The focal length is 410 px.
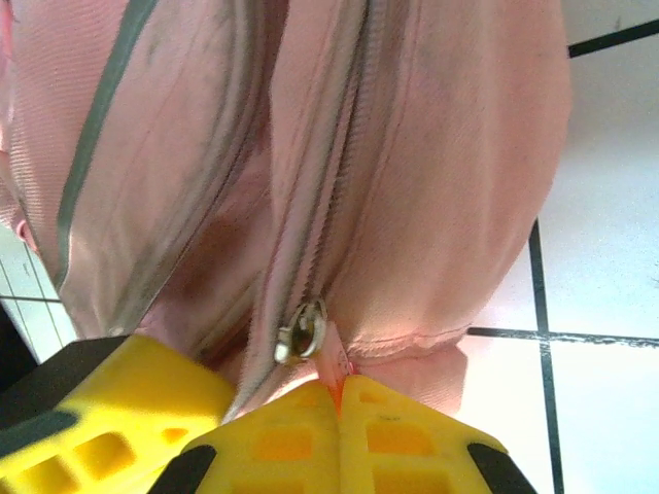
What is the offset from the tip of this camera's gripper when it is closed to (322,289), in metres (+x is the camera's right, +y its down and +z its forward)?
(-0.004, -0.025, 0.004)

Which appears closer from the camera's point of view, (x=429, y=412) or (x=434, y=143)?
(x=429, y=412)

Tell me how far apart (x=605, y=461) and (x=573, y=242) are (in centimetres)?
9.0

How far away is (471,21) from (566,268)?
95 millimetres

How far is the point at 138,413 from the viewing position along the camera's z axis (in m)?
0.09

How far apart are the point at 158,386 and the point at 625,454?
0.17 meters

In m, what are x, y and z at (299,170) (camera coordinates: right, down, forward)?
(-0.006, -0.017, 0.087)

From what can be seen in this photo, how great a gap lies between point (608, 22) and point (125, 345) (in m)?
0.17

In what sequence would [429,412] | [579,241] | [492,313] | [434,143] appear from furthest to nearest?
[492,313] > [579,241] > [434,143] > [429,412]

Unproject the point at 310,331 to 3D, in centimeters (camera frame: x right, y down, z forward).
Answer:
(-0.4, 1.8, 9.1)

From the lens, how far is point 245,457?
0.200 feet

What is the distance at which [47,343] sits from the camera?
491mm

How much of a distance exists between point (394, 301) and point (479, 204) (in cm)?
3.5

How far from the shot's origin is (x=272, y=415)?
73 mm

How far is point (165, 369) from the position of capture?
0.345 ft

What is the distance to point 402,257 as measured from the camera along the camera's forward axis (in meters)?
0.11

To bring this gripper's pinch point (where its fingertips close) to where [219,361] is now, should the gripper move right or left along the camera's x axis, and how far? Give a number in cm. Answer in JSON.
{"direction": "left", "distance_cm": 3.5}

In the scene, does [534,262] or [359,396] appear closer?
[359,396]

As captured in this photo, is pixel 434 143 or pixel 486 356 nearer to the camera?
pixel 434 143

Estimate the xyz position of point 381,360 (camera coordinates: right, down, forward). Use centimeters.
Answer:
(1.5, 3.1, 11.6)

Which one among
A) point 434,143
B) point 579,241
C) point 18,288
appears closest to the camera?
point 434,143

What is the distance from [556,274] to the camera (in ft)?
0.49

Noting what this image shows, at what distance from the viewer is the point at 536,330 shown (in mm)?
159

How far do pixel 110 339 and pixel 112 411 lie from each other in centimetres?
3.1

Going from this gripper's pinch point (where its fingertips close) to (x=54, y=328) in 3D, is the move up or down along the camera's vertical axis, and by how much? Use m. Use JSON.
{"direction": "down", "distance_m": 0.054}

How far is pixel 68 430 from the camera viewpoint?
89mm

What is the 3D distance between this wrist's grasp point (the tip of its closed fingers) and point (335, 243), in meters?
0.04
